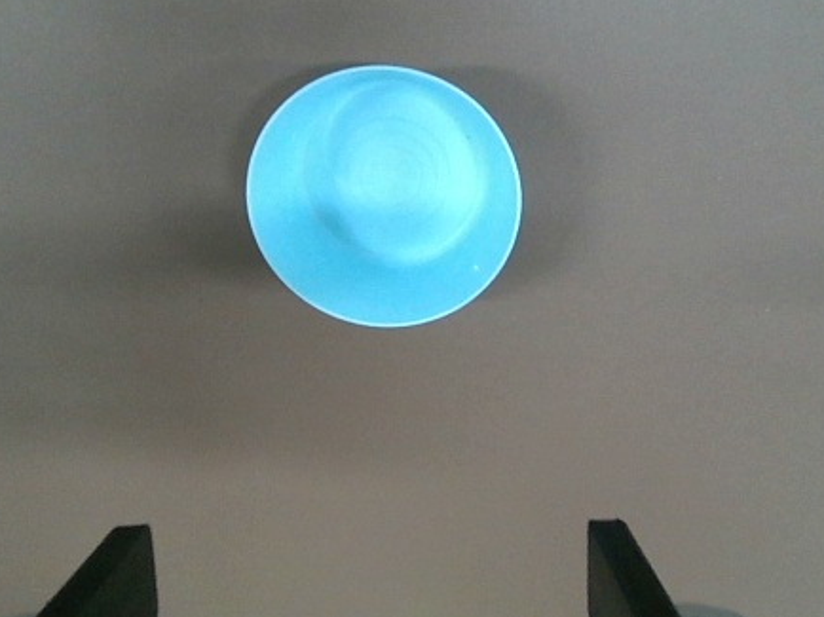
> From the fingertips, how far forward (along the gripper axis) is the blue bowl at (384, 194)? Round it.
8 inches
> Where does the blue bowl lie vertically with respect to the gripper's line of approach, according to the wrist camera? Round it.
up 3 inches
